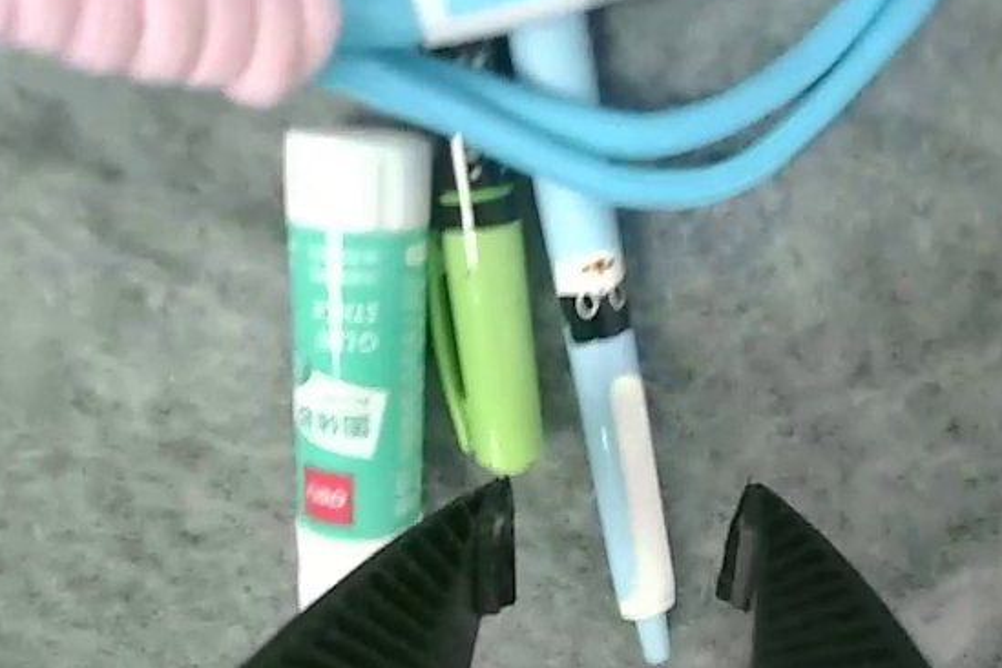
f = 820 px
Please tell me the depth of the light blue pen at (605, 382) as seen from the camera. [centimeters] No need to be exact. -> 13 cm
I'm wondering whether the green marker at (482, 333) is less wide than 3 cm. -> yes
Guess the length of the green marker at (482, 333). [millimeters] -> 53 mm
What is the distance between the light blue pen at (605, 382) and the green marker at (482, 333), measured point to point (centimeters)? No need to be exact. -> 2 cm
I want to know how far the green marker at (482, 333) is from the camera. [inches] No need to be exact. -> 5 in
